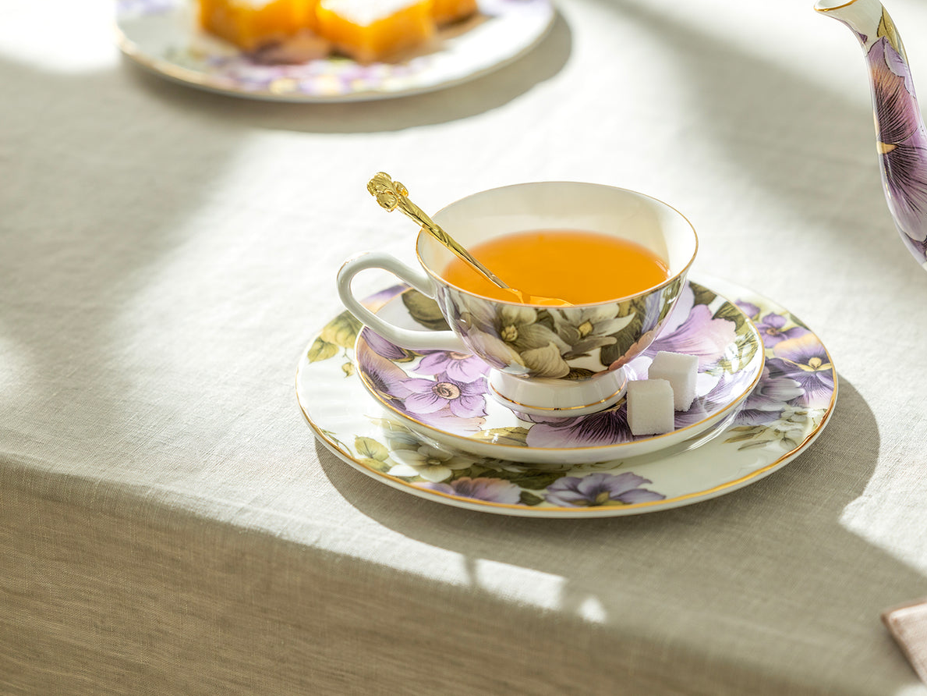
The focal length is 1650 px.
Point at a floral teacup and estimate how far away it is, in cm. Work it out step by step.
Pixel: (539, 334)
Edge pixels: (347, 307), (681, 283)
Apparent span = sqrt((681 - 347)^2 + (307 - 283)^2) = 335 px
True span ≈ 11.3 cm
Depth = focal length * true span / apparent span = 1650 * 11.3 / 335 = 55.7 cm
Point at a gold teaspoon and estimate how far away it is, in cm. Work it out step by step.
Pixel: (422, 219)
Edge pixels: (369, 180), (568, 304)
Apparent span = sqrt((568 - 369)^2 + (304 - 180)^2) = 234 px
True span ≈ 8.0 cm
Depth = focal length * true span / apparent span = 1650 * 8.0 / 234 = 56.4 cm
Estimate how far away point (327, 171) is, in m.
0.770
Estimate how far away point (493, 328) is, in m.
0.536
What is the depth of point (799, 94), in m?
0.856
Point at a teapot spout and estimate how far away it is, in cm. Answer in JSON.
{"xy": [915, 156], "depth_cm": 57.3}
